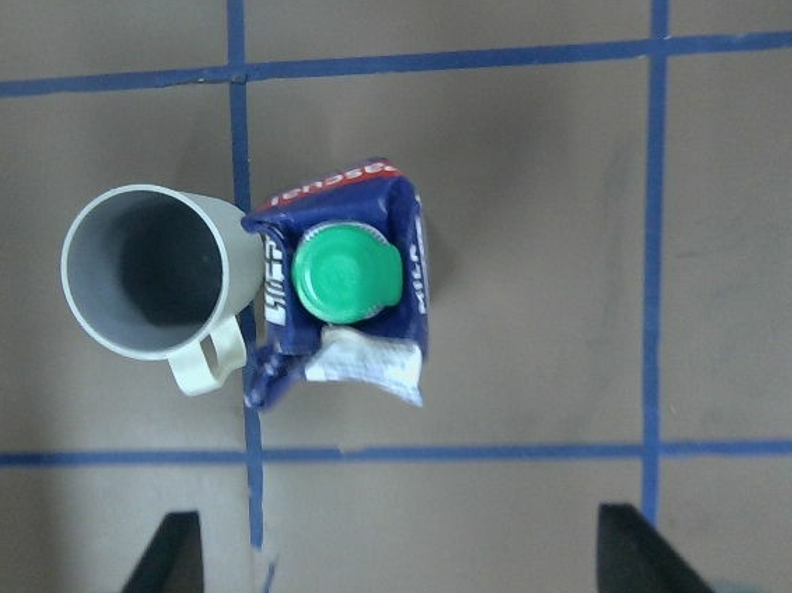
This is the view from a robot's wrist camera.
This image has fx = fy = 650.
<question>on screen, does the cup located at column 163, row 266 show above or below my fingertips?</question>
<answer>The cup located at column 163, row 266 appears above the fingertips in the image.</answer>
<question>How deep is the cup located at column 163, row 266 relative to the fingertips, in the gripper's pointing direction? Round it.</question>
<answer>9 inches along the approach axis.</answer>
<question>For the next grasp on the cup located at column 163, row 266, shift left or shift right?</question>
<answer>The cup located at column 163, row 266? left.</answer>
